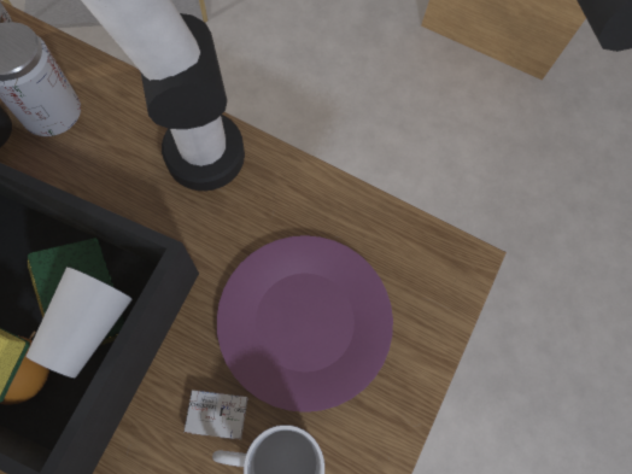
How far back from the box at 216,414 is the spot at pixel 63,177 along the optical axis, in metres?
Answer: 0.11
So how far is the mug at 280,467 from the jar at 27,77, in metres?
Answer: 0.53
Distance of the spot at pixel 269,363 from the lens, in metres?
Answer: 0.67
